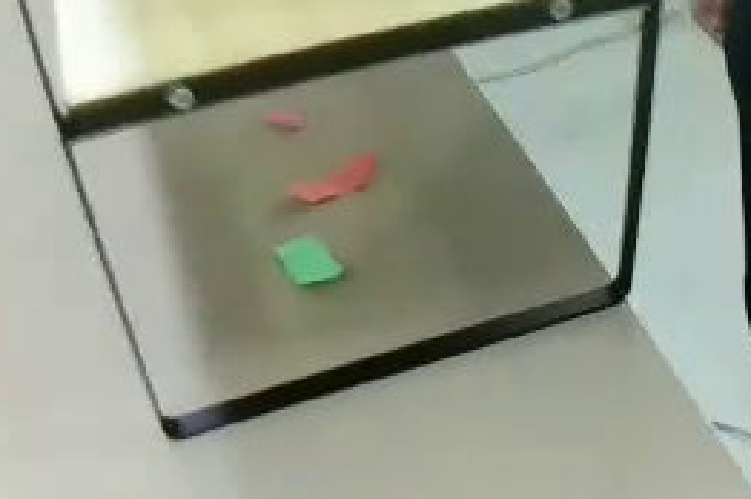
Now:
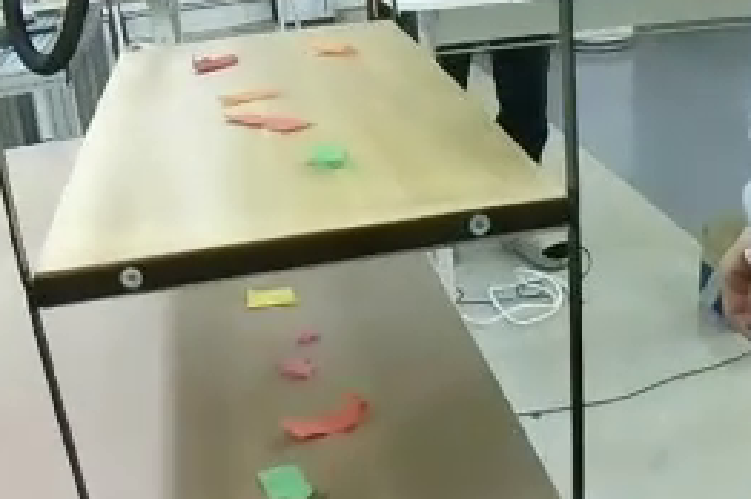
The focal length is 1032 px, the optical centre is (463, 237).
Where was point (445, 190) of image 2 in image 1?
out of view
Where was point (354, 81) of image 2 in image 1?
out of view
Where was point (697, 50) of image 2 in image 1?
out of view
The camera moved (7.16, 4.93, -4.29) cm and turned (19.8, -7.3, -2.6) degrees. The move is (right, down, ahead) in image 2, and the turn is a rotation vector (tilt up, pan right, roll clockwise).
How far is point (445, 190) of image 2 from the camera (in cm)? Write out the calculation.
In image 1: out of view, so can't triangulate
Estimated depth ≈ 40.0 cm
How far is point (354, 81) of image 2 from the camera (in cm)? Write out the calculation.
In image 1: out of view, so can't triangulate
Estimated depth ≈ 57.5 cm
